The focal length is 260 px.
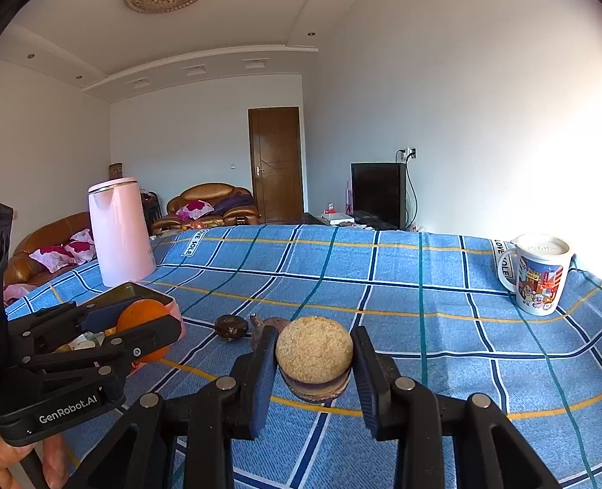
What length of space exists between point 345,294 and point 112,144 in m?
5.01

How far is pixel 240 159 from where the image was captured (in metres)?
4.19

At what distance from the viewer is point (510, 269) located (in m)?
0.32

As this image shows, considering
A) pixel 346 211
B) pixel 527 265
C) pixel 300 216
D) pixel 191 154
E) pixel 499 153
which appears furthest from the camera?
pixel 300 216

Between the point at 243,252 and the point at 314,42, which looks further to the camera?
the point at 314,42

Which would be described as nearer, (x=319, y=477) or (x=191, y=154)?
(x=319, y=477)

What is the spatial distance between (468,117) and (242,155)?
3.74 metres

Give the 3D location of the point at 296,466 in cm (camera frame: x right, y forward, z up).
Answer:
(-0.5, 12.6, -14.6)

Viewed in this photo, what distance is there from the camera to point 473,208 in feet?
3.71

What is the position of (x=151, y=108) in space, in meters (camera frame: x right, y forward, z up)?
(-2.611, 3.532, 2.416)

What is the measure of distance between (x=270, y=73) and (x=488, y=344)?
484.3 cm

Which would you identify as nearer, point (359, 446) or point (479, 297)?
point (359, 446)

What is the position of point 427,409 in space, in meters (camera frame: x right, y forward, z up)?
(0.036, 0.057, -0.047)

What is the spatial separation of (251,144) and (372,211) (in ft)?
9.96

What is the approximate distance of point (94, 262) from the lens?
0.51 meters

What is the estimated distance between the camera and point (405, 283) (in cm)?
36.9

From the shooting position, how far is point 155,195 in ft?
12.58

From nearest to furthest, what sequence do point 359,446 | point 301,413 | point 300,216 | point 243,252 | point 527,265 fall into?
point 359,446 < point 301,413 < point 527,265 < point 243,252 < point 300,216

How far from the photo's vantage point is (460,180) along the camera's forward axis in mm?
1197

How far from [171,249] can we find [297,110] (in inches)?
172.37

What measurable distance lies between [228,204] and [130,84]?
2.79 metres

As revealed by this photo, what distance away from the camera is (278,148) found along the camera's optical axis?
434.1 cm

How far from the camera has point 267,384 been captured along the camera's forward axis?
0.08m
